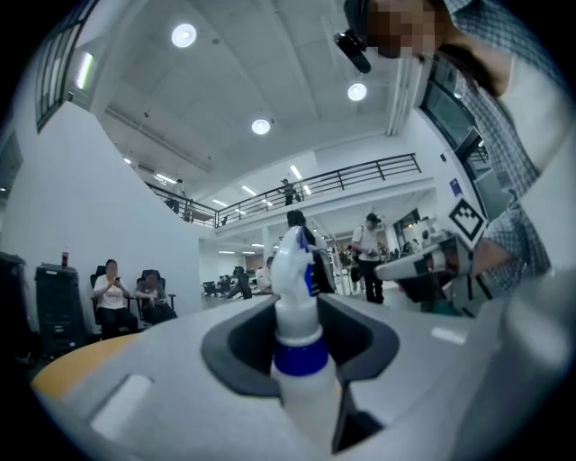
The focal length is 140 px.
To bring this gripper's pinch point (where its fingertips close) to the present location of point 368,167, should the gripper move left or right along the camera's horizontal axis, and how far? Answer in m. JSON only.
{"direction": "right", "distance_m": 1.901}

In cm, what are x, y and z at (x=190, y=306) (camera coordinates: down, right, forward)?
(142.6, -183.9, 197.5)

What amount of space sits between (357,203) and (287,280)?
321.0cm

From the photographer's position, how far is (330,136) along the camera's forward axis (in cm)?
312.1

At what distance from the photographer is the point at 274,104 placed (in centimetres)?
263.8

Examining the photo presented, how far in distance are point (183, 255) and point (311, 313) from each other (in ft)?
9.632

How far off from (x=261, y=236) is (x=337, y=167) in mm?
2964

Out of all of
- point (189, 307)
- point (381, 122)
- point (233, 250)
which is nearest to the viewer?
point (189, 307)

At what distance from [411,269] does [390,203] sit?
3781mm

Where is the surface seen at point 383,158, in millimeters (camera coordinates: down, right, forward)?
(-1741, 2307, 2726)

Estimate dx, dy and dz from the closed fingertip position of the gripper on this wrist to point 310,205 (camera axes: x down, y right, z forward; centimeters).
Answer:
(-61.7, 48.7, 303.5)

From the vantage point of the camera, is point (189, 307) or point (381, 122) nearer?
point (189, 307)

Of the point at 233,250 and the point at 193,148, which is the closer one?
the point at 193,148

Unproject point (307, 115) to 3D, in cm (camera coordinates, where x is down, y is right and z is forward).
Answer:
(-307.4, 46.8, 301.0)

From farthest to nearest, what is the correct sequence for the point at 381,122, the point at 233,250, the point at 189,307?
the point at 233,250
the point at 381,122
the point at 189,307

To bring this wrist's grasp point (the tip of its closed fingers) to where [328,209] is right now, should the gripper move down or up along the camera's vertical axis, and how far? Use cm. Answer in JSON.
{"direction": "up", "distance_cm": 52.3}

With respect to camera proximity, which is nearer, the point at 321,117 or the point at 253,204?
the point at 321,117

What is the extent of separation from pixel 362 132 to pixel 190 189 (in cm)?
617.9

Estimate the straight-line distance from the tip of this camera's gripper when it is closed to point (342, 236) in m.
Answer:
4.928

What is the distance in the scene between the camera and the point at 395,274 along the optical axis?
0.518 feet

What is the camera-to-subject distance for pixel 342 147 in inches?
126.12

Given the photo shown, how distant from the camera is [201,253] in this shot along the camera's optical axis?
12.478ft

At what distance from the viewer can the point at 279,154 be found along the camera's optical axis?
351.3 cm

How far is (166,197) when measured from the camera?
2.695 metres

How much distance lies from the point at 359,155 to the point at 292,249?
3.916 m

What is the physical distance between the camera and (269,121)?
3.037 m

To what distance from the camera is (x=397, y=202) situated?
2.909 meters
